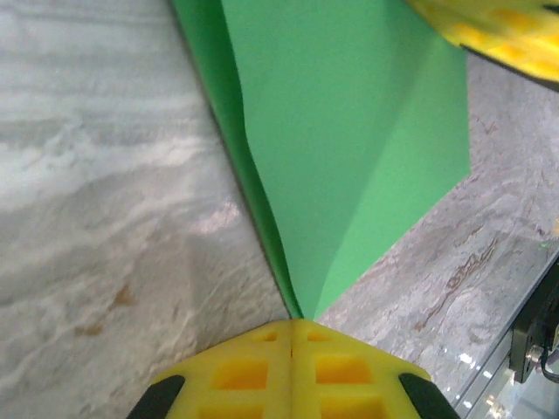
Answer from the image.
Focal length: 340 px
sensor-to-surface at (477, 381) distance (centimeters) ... 22.2
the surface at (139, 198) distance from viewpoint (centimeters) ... 6.2
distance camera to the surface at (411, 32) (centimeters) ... 9.8
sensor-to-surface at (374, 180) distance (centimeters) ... 10.3
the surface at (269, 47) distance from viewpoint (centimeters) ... 7.1
